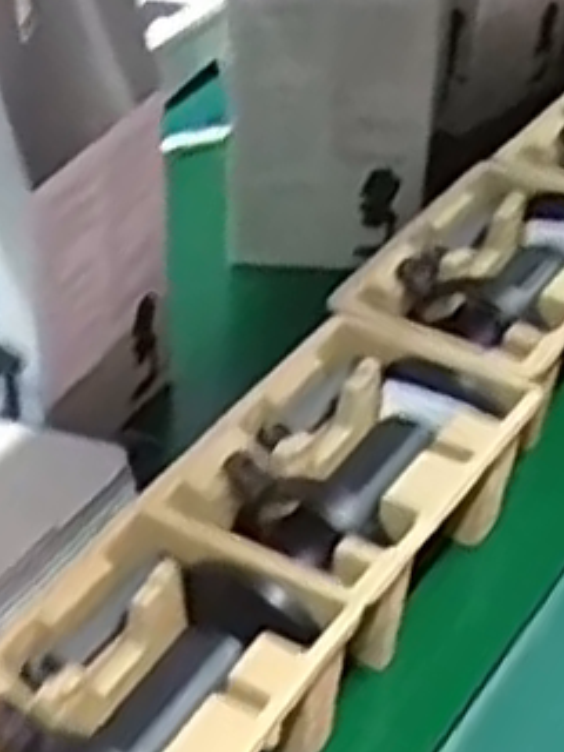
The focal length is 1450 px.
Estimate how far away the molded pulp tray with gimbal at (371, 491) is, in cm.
86.4
